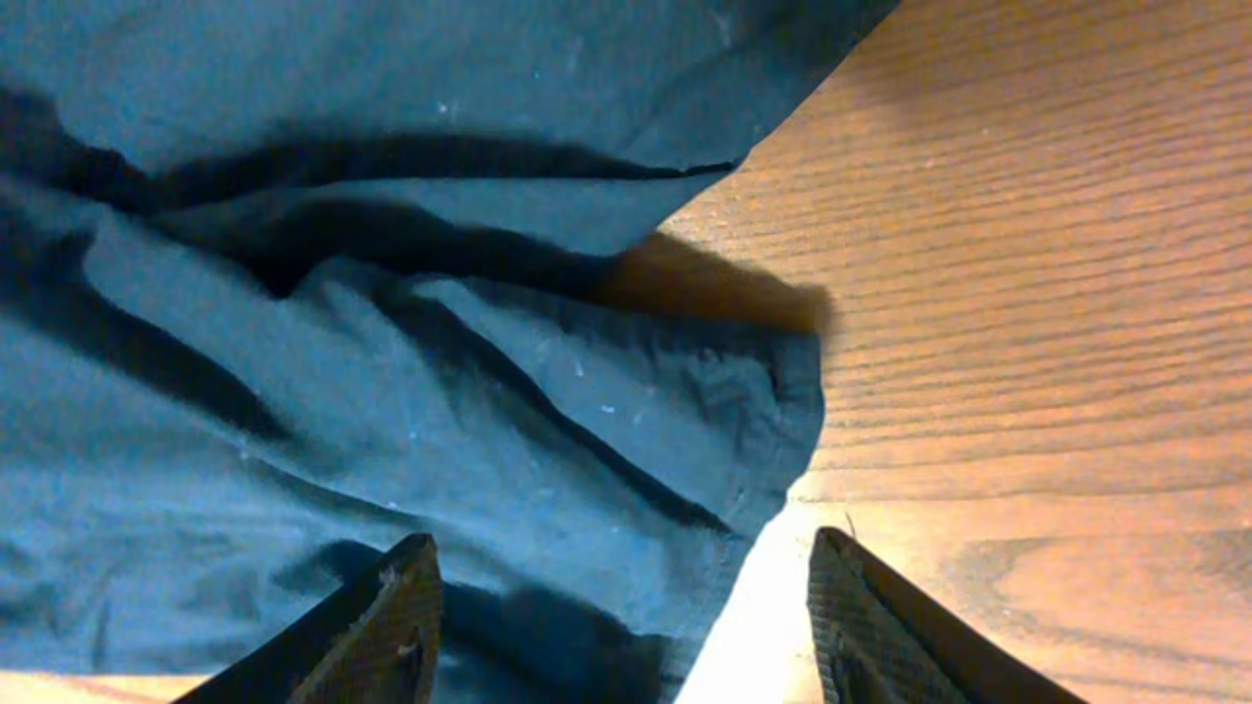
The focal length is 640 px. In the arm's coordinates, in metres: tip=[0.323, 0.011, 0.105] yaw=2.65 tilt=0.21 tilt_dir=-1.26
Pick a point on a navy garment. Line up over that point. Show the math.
Navy garment: at (333, 186)
Where the gripper would land: (669, 388)
Gap right in the image ≈ -0.103 m
Gap up in the image ≈ 0.054 m
Image right, in the arm's axes = (cos(yaw), sin(yaw)) = (cos(2.65), sin(2.65)) = (-0.882, 0.472)
Image up, in the arm's axes = (-sin(yaw), cos(yaw)) = (-0.472, -0.882)
Move = gap right · image right + gap up · image up = -0.103 · (-0.882, 0.472) + 0.054 · (-0.472, -0.882) = (0.065, -0.096) m
Target = tip + move = (0.323, 0.011) + (0.065, -0.096) = (0.388, -0.085) m
Distance to move = √(0.065² + (-0.096)²) = 0.116 m
Lined up before the move (within 0.02 m)? 0.116 ≥ 0.02, so no
